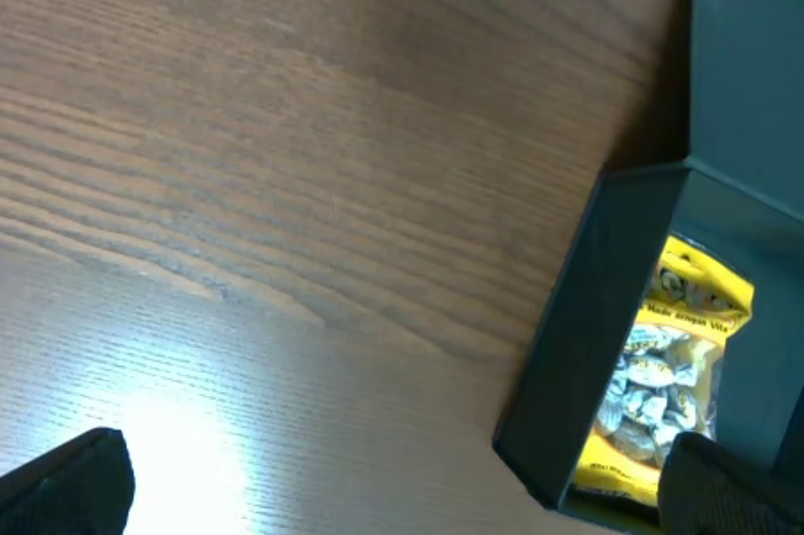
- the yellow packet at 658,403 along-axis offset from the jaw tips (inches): 7
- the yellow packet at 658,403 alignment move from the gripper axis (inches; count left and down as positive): [-6, 6]
